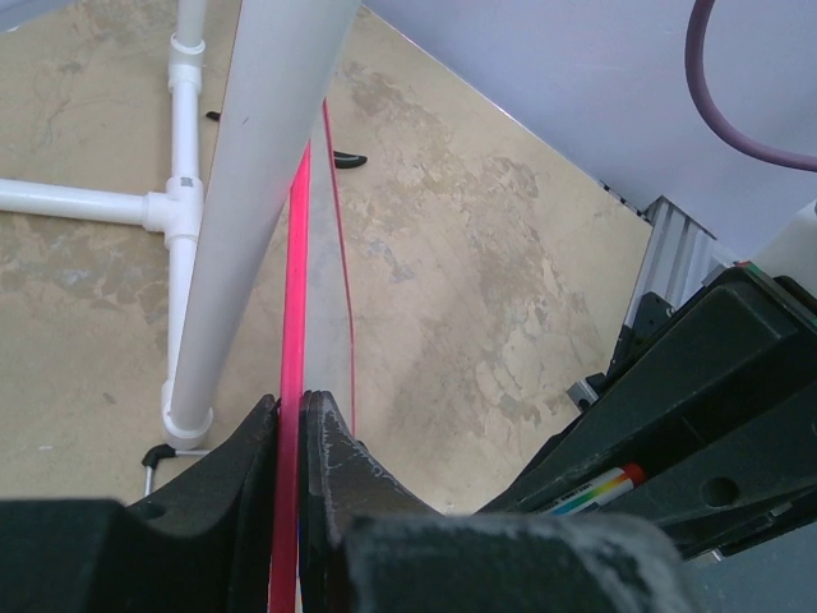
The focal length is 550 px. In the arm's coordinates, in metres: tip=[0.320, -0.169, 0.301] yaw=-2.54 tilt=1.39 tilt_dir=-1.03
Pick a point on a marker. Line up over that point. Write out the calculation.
Marker: at (624, 478)
Where the gripper would land: (193, 545)
Offset right in the picture ≈ 0.112 m
Offset up in the picture ≈ -0.012 m (measured in the arm's xy plane; from this camera angle, the point appears above the landing spot)
Picture right, in the arm's axes = (cos(yaw), sin(yaw)) = (cos(-2.54), sin(-2.54)) = (-0.824, -0.566)
Picture up, in the arm's axes = (-sin(yaw), cos(yaw)) = (0.566, -0.824)
Move = offset right · picture right + offset up · picture up = 0.112 · (-0.824, -0.566) + (-0.012) · (0.566, -0.824) = (-0.099, -0.054) m
Goal = tip + move = (0.320, -0.169) + (-0.099, -0.054) = (0.221, -0.223) m
Length of the move = √((-0.099)² + (-0.054)²) = 0.113 m
Lined up before moving (within 0.02 m)? 0.113 ≥ 0.02, so no
